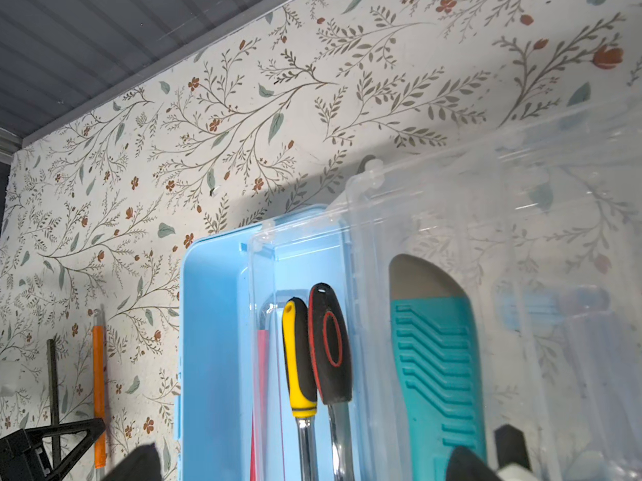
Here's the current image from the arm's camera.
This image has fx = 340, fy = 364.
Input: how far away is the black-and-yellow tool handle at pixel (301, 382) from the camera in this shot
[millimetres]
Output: 204
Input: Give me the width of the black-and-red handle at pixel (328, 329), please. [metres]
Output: 0.022
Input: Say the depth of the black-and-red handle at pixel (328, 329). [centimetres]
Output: 20.0
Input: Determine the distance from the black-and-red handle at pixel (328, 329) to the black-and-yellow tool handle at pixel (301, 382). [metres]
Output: 0.034
